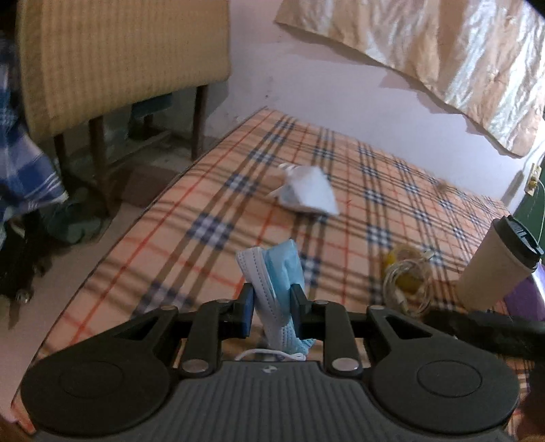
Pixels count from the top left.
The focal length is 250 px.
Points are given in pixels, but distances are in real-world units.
From pixel (449, 221) to pixel (125, 83) it is 81 centimetres.
Pixel (200, 31) has a depth from the camera of 60 centimetres.
Measured in 3D, the distance from pixel (469, 102) to pixel (200, 31) is 107 centimetres.
Relative to the camera, pixel (469, 102) sits at a depth of 72 centimetres.
Looking at pixel (203, 142) and pixel (125, 83), what sits nearer the lens is pixel (125, 83).
